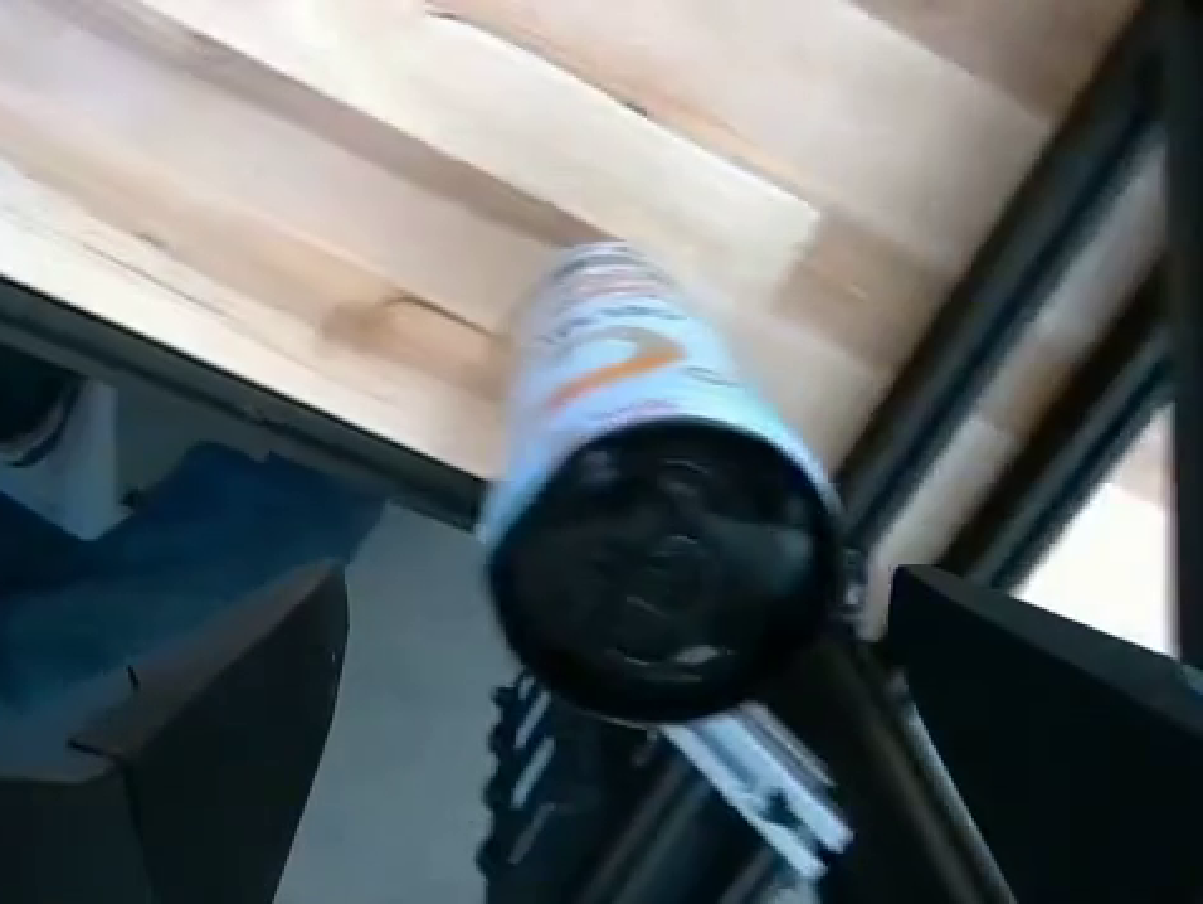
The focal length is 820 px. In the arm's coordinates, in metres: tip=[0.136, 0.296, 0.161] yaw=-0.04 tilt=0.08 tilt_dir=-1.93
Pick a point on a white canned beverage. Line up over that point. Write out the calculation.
White canned beverage: pixel (660, 504)
Going straight down, the gripper lands at: (632, 531)
Error right in the image ≈ 0.004 m
Error up in the image ≈ 0.004 m
Image right, in the arm's axes = (cos(yaw), sin(yaw)) = (cos(-0.04), sin(-0.04)) = (0.999, -0.040)
Image up, in the arm's axes = (-sin(yaw), cos(yaw)) = (0.040, 0.999)
Move = error right × image right + error up × image up = 0.004 × (0.999, -0.040) + 0.004 × (0.040, 0.999) = (0.004, 0.004) m
Target = tip + move = (0.136, 0.296) + (0.004, 0.004) = (0.140, 0.300) m
Length of the move = √(0.004² + 0.004²) = 0.006 m
Lined up before the move (within 0.02 m)? 0.006 < 0.02, so yes
